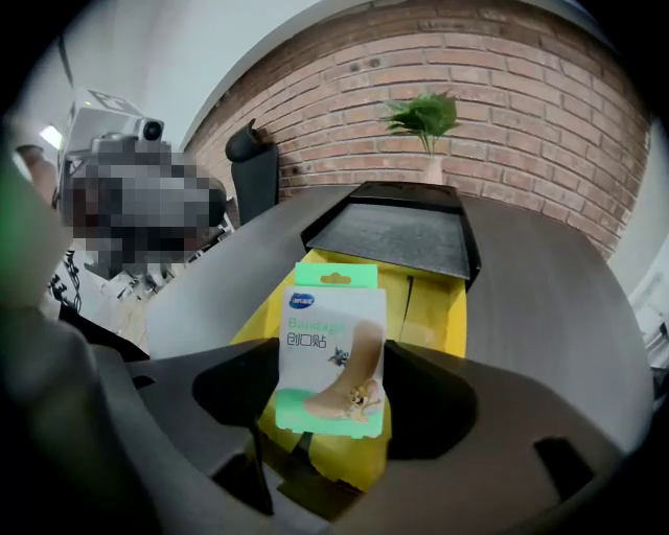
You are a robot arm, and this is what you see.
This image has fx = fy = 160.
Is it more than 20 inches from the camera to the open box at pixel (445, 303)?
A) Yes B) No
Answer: B
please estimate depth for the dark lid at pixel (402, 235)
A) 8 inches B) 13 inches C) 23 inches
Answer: A
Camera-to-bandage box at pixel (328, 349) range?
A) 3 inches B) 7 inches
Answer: A
